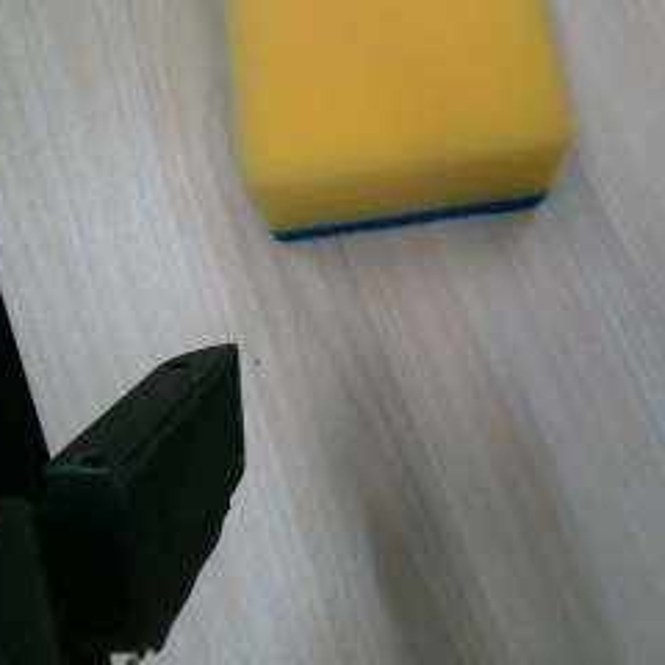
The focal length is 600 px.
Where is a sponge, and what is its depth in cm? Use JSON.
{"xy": [389, 103], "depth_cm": 12.4}
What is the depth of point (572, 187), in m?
0.157
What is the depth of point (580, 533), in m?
0.141
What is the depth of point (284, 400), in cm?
14.7
